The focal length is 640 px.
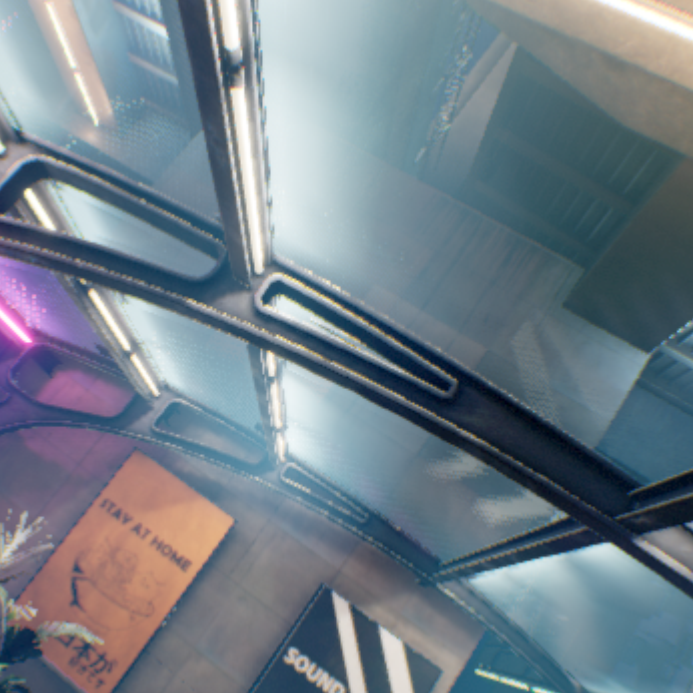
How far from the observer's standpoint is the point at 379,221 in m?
16.5

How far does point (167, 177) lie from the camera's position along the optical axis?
54.7 feet

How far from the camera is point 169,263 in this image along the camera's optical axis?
617 inches

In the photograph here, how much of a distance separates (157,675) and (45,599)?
274cm

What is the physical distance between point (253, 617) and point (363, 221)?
972cm

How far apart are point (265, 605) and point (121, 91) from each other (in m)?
16.4

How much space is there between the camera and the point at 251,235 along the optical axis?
513cm

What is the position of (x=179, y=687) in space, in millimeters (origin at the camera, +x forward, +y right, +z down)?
(11862, -3351, 6864)

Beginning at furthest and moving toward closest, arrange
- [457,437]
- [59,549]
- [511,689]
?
[511,689] > [59,549] > [457,437]

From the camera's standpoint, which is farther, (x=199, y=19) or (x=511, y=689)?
(x=511, y=689)

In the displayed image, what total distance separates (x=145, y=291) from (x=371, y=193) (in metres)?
11.9

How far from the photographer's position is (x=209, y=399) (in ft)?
47.0

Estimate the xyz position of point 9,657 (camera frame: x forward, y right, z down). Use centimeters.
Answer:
(772, -457, 422)

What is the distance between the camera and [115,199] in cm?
601

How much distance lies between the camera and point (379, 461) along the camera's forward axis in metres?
14.1

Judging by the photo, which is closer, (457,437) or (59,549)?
(457,437)

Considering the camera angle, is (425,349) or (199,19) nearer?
(199,19)

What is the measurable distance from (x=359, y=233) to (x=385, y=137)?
8.40 ft

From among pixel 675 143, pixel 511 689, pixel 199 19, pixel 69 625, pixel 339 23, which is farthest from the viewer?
pixel 511 689

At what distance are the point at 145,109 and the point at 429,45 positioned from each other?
10.7 m

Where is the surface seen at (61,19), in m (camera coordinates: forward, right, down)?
(17.90, -8.03, -9.03)

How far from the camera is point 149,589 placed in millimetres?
11782

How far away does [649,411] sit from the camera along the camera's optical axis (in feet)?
62.0
